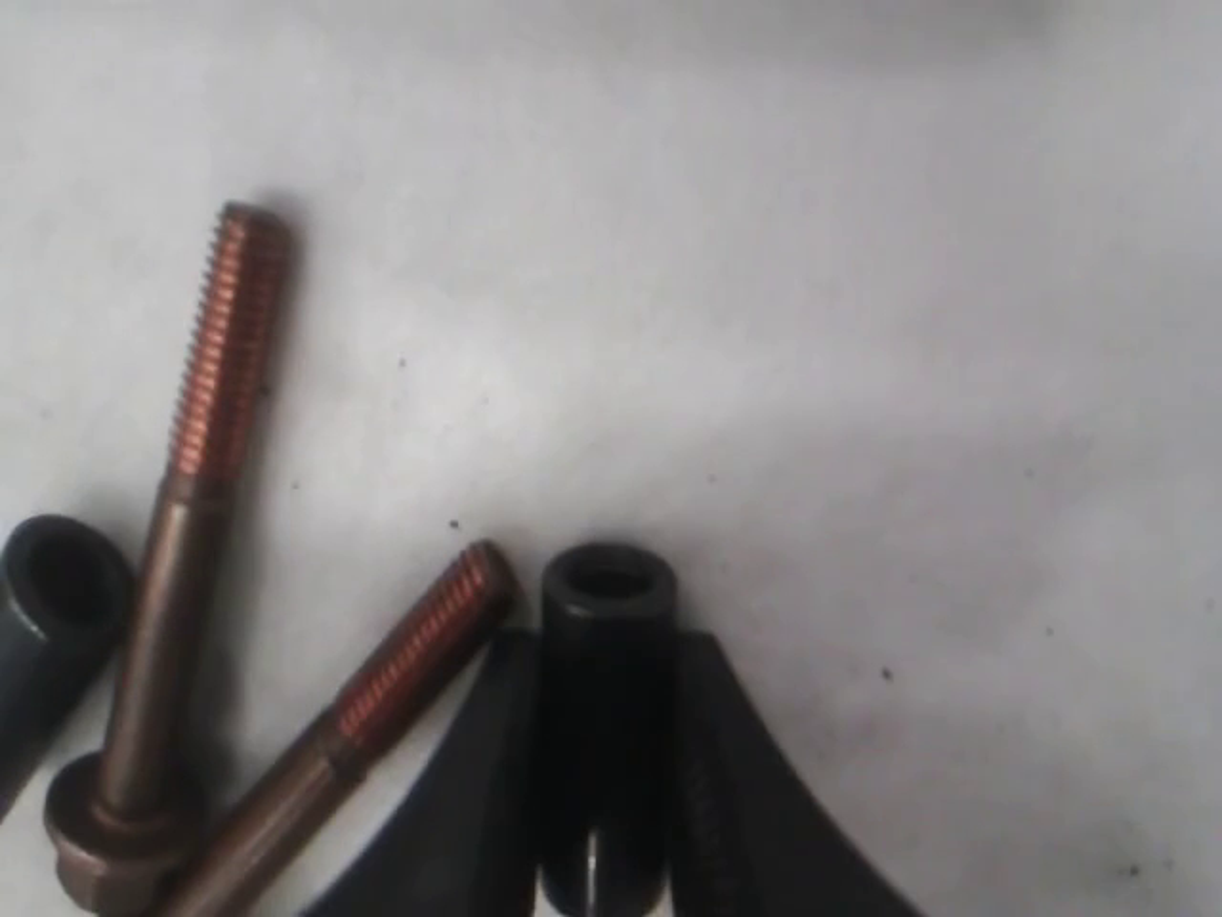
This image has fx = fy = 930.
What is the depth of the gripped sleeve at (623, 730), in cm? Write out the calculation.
True size ≈ 1.4 cm
Edges: (539, 728), (675, 732)
Size in the image = √((675 - 539)² + (732 - 728)²) = 136 px
Distance = focal length × true size / size in the image = 930 × 1.4 / 136 = 9.6 cm
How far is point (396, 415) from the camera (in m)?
0.111
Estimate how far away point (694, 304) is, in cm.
10.7
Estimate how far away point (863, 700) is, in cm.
11.7
